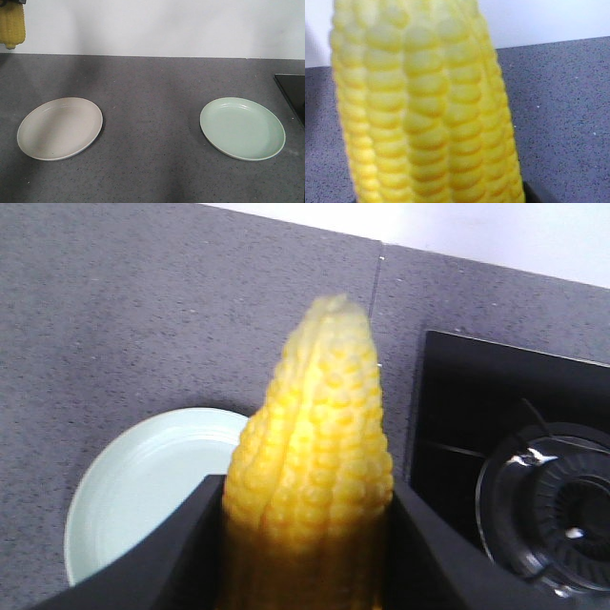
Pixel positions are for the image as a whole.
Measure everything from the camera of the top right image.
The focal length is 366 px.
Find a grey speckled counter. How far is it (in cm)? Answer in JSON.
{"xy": [605, 140], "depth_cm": 44.9}
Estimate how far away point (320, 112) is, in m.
0.552
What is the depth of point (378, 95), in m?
0.080
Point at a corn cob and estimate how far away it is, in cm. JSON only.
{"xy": [431, 140], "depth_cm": 8.1}
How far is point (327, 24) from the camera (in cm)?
53.1
